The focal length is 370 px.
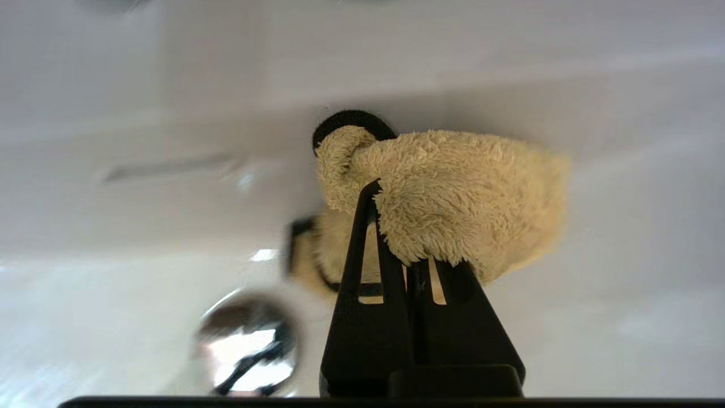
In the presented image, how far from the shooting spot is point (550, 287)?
21.1 centimetres

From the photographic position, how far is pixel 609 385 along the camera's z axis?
201 mm

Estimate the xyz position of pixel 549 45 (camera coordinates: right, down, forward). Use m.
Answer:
(0.081, -0.069, 0.157)

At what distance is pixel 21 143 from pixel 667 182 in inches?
13.00

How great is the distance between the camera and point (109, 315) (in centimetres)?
25.4

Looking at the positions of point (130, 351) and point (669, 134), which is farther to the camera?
point (130, 351)

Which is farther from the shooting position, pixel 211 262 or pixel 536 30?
pixel 211 262

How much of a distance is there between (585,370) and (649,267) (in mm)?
67

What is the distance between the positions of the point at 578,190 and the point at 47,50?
299 millimetres

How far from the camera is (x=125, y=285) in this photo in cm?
25.2

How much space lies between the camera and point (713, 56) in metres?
0.147

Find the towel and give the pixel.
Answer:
(452,192)

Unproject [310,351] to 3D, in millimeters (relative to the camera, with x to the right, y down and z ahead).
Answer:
(-31, 90, 231)

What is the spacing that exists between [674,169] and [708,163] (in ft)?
0.040

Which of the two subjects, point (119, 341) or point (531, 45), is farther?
point (119, 341)

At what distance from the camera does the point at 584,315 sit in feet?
0.671

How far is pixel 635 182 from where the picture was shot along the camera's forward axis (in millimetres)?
189

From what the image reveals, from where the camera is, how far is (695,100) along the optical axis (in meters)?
0.161
